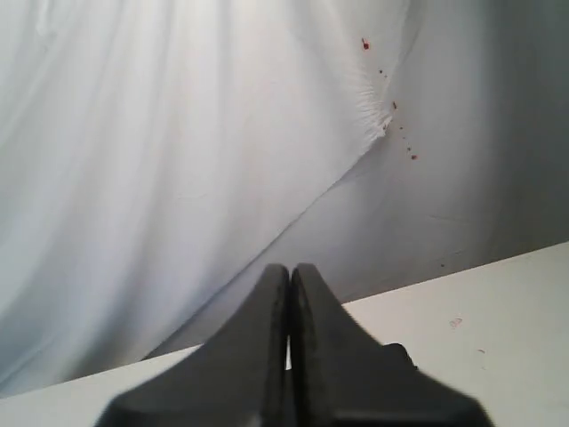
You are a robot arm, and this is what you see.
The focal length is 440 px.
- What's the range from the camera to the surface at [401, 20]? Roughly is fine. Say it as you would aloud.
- Eight hundred twenty-seven millimetres
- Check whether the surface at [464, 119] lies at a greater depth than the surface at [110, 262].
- Nope
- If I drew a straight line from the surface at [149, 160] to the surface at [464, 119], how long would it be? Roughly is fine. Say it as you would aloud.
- Six hundred thirty-nine millimetres
